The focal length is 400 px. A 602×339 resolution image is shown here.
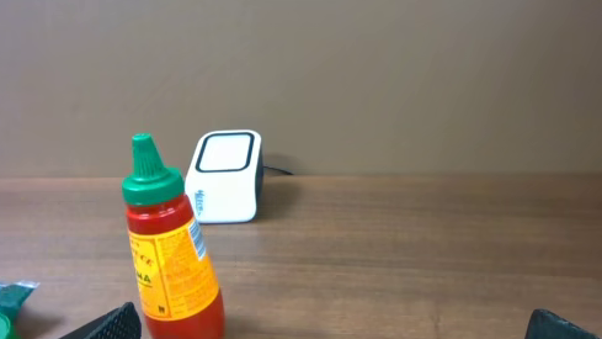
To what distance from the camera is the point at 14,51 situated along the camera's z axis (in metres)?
0.646

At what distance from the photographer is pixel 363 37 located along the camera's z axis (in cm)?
55.6

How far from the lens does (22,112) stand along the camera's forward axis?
688 mm

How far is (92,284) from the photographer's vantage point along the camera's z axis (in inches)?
17.09

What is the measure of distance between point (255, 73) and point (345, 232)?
275 millimetres

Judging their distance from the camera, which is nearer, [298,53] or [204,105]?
[298,53]

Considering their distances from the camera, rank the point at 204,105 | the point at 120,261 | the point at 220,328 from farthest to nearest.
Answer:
the point at 204,105, the point at 120,261, the point at 220,328

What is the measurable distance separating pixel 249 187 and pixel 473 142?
13.49 inches

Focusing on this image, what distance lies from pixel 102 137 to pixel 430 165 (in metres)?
0.536

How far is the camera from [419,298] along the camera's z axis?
0.367 m

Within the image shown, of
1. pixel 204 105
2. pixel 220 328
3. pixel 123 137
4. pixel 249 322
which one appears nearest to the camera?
pixel 220 328

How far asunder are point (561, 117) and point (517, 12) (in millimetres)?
168

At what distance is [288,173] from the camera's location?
66.0 cm

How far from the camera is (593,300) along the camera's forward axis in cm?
34.1

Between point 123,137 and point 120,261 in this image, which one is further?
point 123,137

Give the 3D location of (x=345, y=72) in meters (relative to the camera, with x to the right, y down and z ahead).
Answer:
(0.065, -0.140, 0.579)

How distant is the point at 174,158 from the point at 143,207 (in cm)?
42.1

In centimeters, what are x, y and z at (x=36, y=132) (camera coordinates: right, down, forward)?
(-43.9, -6.1, 70.0)

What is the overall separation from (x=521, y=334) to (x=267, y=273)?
0.246 metres

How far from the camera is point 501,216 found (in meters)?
0.489

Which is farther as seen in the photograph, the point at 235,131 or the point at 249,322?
the point at 235,131

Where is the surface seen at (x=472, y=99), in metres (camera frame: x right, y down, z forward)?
(0.249, -0.102, 0.565)

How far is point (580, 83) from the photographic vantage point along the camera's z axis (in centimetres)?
53.2
